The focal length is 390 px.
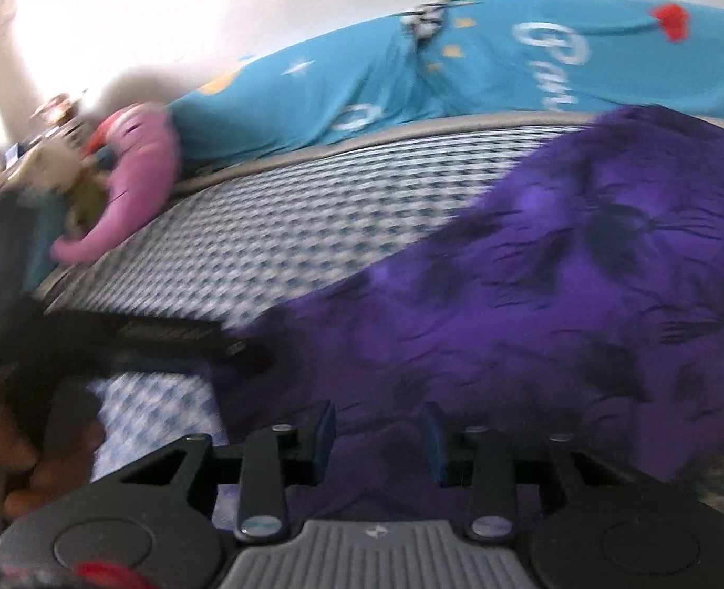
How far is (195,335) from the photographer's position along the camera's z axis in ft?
0.498

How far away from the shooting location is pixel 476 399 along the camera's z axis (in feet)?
0.613

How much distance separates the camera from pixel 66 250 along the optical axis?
1.846 ft

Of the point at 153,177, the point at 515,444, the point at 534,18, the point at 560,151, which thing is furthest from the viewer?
the point at 153,177

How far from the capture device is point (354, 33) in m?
0.480

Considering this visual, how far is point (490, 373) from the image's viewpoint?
0.195 meters

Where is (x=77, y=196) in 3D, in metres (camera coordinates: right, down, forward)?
(-0.563, -0.203, 0.609)

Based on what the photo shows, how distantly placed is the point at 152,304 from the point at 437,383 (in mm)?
343

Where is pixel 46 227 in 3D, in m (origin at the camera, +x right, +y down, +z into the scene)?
(-0.620, -0.141, 0.577)

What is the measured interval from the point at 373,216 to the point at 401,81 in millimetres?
243

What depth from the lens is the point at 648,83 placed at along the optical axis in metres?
0.335

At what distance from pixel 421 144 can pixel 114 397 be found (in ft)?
1.418

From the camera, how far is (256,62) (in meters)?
0.563

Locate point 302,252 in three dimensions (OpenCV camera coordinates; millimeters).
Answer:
(-56, -40, 367)

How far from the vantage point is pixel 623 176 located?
0.717 feet

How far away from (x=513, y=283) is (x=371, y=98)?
39.2cm

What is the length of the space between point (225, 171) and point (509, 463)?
0.651 meters

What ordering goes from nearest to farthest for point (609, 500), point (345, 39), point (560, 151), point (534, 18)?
point (609, 500)
point (560, 151)
point (534, 18)
point (345, 39)

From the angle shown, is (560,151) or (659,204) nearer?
(659,204)

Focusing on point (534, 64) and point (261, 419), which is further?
point (534, 64)

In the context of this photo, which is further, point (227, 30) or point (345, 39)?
point (227, 30)

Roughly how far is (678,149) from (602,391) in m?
0.210

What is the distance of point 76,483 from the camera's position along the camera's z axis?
0.140m
